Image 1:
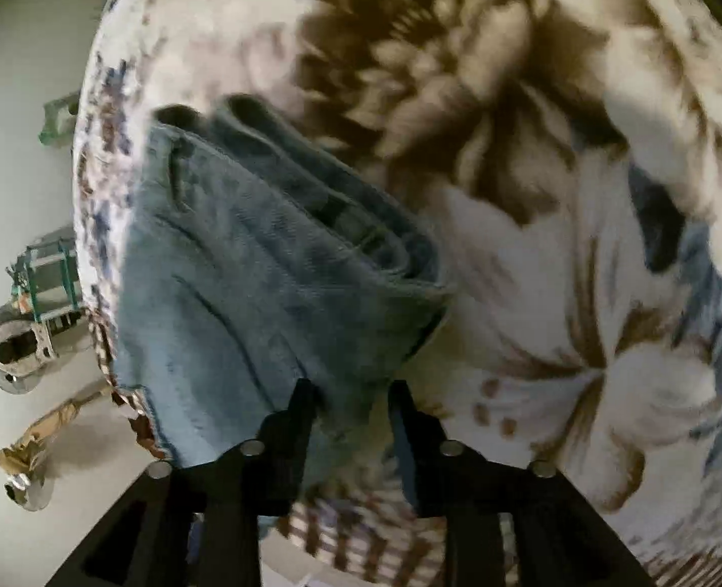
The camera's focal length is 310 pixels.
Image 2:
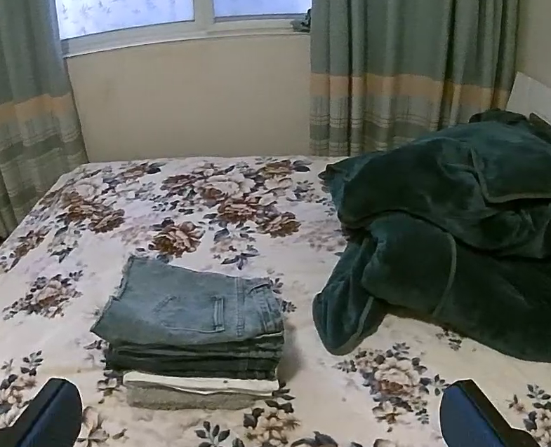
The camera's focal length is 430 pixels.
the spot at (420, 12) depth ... 60.4in
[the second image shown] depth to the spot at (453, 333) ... 37.9in
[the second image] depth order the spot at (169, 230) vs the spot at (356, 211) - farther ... the spot at (169, 230)
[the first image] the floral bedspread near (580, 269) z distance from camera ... 4.2in
